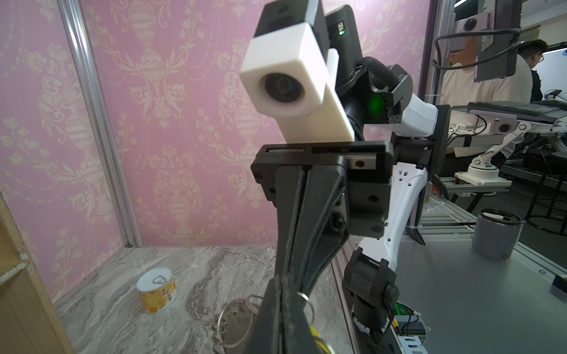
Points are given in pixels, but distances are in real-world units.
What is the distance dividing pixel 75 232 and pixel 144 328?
14.43 inches

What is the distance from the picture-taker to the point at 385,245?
365 mm

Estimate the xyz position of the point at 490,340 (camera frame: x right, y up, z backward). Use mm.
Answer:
(396, -295, -375)

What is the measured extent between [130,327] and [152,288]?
0.08 m

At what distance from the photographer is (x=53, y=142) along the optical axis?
0.53 meters

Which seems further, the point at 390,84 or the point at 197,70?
the point at 197,70

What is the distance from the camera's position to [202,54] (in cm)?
59.1

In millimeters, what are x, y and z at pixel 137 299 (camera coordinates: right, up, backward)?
(-363, -298, -502)

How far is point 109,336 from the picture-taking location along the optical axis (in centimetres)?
41.9

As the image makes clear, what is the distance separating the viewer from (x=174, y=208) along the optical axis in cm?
73.2

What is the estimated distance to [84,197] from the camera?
1.977ft

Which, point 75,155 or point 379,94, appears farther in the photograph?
point 75,155

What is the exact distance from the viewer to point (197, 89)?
617mm

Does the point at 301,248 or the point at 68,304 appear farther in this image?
the point at 68,304

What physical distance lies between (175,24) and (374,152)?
69.2 cm

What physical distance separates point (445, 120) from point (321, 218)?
0.40 metres

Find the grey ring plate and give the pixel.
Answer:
[236,321]

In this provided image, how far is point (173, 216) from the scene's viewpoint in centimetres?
74.0
